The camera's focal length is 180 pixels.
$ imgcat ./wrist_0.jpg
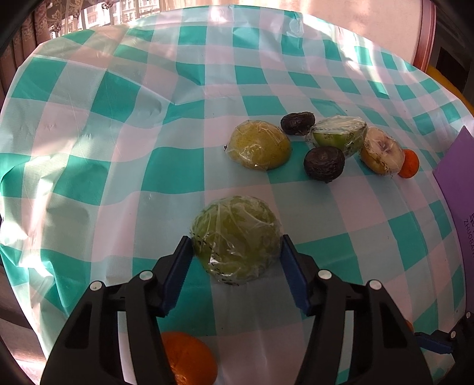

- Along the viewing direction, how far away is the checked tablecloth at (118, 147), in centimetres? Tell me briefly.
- Approximately 17.7 cm.
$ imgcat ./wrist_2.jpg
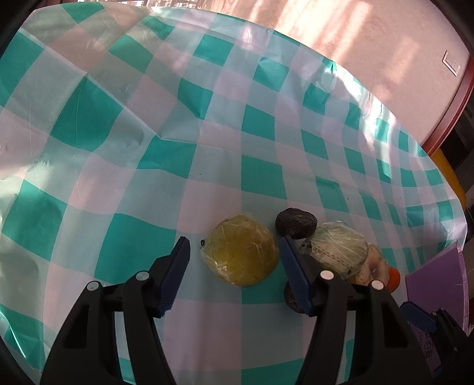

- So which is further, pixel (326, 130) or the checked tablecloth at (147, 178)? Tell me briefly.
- Pixel (326, 130) is further.
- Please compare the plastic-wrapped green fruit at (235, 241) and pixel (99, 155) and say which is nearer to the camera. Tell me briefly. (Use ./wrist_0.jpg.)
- It's the plastic-wrapped green fruit at (235, 241).
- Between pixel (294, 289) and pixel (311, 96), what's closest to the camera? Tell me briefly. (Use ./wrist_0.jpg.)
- Pixel (294, 289) is closest.
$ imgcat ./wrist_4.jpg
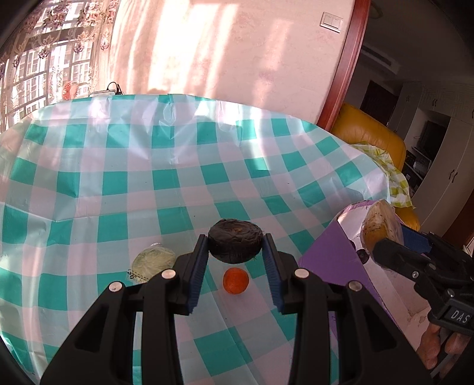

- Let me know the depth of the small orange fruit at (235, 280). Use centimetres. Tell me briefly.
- Its depth is about 21.0 cm.
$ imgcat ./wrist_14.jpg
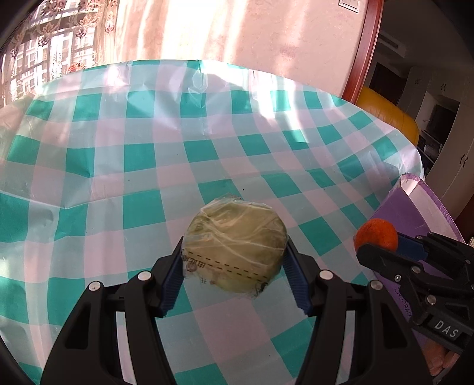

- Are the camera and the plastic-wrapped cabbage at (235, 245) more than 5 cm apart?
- yes
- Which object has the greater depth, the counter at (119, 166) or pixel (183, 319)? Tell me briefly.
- The counter at (119, 166), it's more distant.
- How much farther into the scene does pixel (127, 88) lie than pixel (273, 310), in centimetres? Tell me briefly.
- Estimated 10.1 cm.
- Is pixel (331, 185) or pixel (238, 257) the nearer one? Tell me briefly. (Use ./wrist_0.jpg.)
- Pixel (238, 257) is nearer.
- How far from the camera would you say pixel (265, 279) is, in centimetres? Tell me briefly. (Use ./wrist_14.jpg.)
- Roughly 8.3 cm.
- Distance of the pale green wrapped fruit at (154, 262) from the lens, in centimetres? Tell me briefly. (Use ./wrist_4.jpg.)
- 19.3 cm from the camera.
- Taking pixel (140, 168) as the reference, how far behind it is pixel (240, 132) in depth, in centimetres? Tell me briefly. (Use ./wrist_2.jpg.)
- Looks like 9.1 cm.
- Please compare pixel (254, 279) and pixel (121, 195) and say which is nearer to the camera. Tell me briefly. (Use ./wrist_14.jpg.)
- pixel (254, 279)
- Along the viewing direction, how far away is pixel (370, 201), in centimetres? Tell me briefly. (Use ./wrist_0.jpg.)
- Close to 14.5 cm.
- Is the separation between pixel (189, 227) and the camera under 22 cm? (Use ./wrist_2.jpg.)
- yes
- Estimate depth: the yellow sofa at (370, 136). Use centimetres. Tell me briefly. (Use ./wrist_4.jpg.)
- Around 103.6 cm.
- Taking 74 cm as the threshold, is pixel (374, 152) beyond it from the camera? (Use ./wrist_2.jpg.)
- no
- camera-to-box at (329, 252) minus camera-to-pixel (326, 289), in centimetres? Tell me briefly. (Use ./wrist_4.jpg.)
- About 15.0 cm further away.
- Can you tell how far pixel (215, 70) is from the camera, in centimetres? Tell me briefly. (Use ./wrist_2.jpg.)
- About 24.6 cm.
